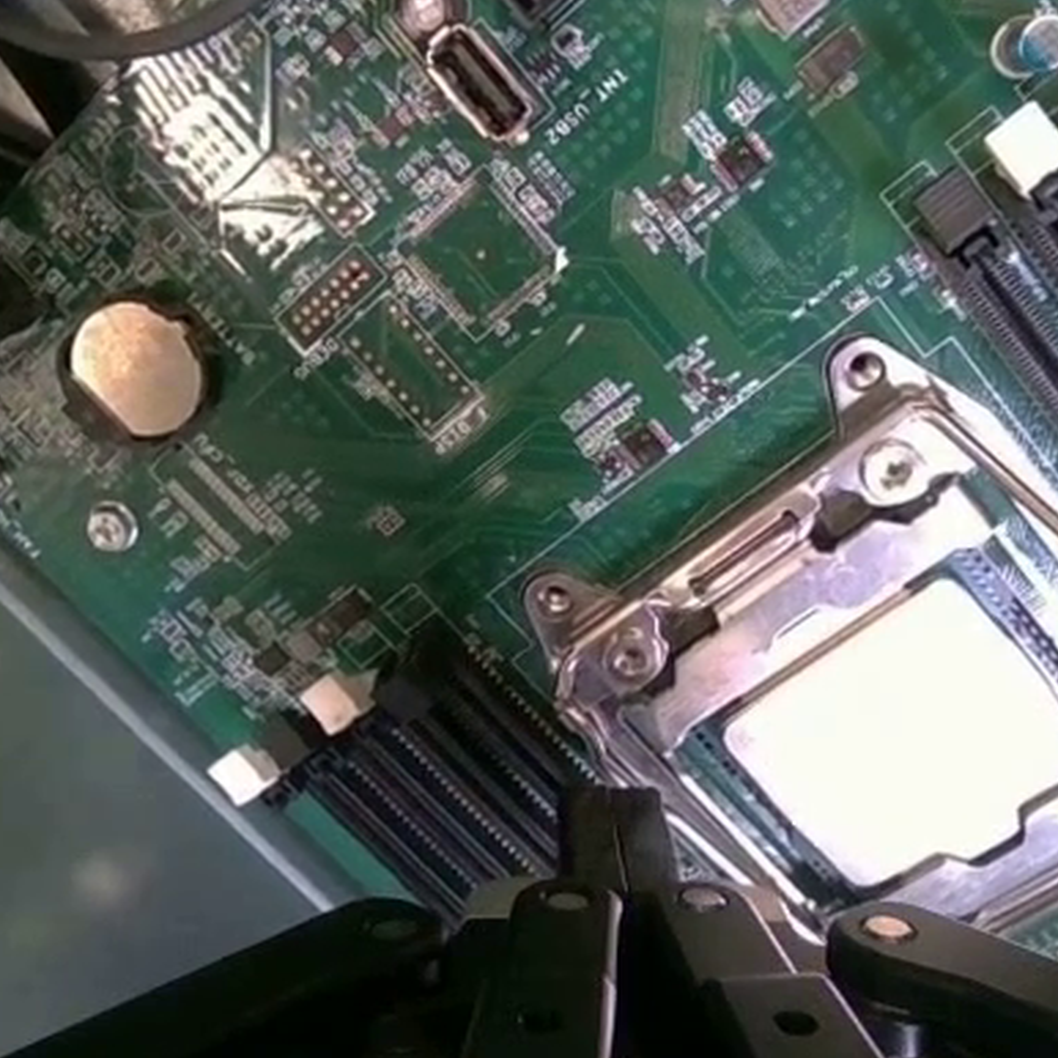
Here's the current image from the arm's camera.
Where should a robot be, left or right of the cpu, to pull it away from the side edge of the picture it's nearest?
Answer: left
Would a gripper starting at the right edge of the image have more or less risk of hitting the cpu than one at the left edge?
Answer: more
